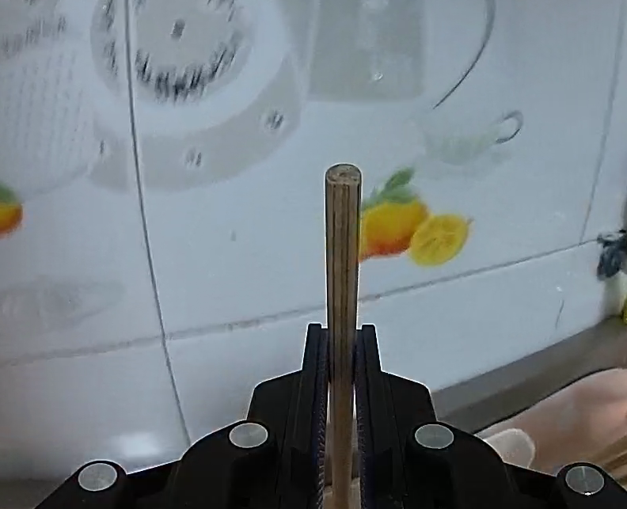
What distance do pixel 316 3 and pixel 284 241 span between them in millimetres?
123

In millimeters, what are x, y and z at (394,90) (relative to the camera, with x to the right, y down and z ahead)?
(42, -85, 241)

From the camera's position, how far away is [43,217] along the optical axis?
0.678 feet

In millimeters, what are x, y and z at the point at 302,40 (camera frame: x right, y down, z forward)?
(-6, -99, 212)

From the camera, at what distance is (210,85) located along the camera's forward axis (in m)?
0.208

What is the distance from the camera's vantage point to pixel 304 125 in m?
0.233

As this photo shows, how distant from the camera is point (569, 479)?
0.064 m

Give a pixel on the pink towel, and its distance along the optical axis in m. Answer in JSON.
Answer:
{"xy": [575, 418], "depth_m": 0.438}

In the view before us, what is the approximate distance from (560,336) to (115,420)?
385mm

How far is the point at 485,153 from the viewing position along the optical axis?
282 millimetres

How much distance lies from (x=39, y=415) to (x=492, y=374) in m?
0.349

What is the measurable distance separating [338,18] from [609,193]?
0.921 feet

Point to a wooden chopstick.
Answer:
[342,260]

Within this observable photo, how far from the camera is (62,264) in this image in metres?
0.221

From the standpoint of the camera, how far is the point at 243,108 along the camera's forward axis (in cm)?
21.9

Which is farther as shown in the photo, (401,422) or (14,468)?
(14,468)

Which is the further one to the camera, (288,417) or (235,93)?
(235,93)

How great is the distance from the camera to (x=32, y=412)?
25.4 centimetres

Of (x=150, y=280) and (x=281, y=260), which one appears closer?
(x=150, y=280)
